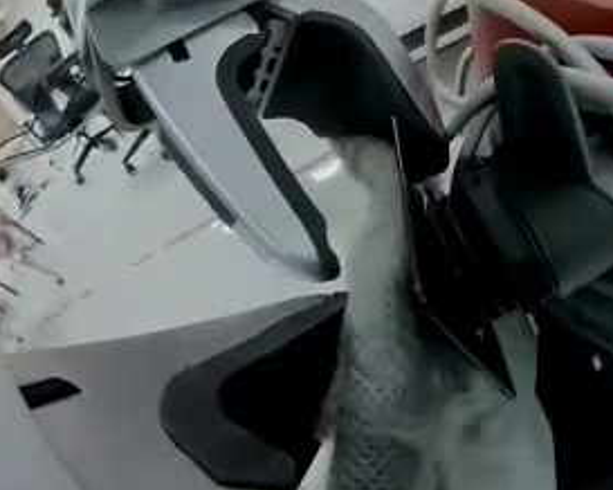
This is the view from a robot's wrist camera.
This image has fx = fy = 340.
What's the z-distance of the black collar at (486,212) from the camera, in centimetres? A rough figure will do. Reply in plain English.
The black collar at (486,212) is at a depth of 9 cm.

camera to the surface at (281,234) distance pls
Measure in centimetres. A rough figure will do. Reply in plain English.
The camera's distance to the surface at (281,234) comes out to 11 cm.

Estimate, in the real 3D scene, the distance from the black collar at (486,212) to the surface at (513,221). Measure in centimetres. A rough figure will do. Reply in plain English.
The real-world distance between the black collar at (486,212) and the surface at (513,221) is approximately 1 cm.

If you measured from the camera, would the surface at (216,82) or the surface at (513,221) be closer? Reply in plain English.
Checking the surface at (216,82) against the surface at (513,221), the one with less depth is the surface at (513,221).

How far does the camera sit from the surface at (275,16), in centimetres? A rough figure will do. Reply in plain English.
The distance between the lens and the surface at (275,16) is 13 cm.

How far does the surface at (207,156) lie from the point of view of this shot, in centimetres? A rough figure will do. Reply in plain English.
Along the camera's viewing axis, the surface at (207,156) is 11 cm out.

